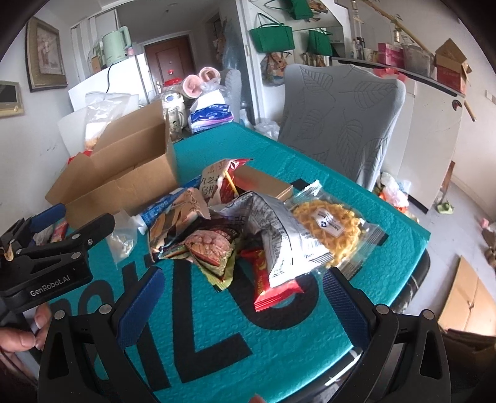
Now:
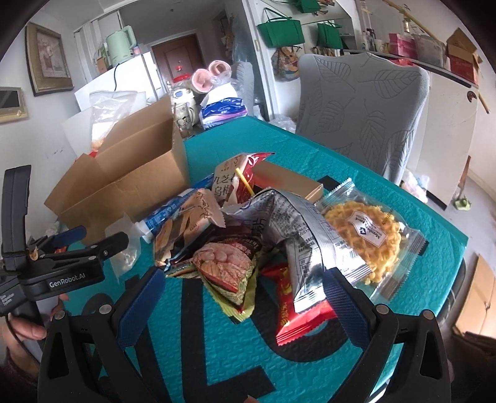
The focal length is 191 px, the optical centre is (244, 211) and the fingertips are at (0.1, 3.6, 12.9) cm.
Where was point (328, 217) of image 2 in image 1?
[295, 212]
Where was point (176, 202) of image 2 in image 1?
[168, 199]
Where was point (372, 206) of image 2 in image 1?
[335, 204]
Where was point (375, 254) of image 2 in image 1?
[334, 243]
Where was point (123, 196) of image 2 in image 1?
[121, 193]
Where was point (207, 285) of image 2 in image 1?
[195, 262]
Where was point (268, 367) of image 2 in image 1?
[246, 334]
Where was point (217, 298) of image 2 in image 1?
[203, 270]
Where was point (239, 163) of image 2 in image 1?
[223, 167]
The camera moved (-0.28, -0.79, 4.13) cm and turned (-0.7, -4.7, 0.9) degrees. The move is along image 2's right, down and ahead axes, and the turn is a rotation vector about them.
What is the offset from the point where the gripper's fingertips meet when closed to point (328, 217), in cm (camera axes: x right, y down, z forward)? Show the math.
Same point in image 1: (295, 212)
Lens distortion: too large to triangulate
Depth by eye ≈ 17.3 cm
Right of the camera ≈ 8.2 cm
Down from the camera ≈ 0.6 cm
Offset = (right, down, depth) - fingertips = (8.2, 0.6, 17.3) - (0.1, 3.6, 12.9) = (8.1, -3.0, 4.4) cm
Would the fingertips close on that exact spot? no
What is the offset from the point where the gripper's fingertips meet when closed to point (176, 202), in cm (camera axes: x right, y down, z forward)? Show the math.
Same point in image 1: (168, 199)
Lens distortion: small
With the camera's turn undone = (168, 199) rotated by (0.7, 4.7, -0.9) degrees = (185, 198)
Parallax in x = 185 - 176 = 9 px, too small to triangulate
Depth by eye ≈ 24.0 cm
Right of the camera ≈ -8.9 cm
Down from the camera ≈ -1.1 cm
Offset = (right, down, depth) - fingertips = (-8.9, -1.1, 24.0) - (0.1, 3.6, 12.9) = (-9.0, -4.7, 11.1) cm
Would the fingertips close on that exact spot? no
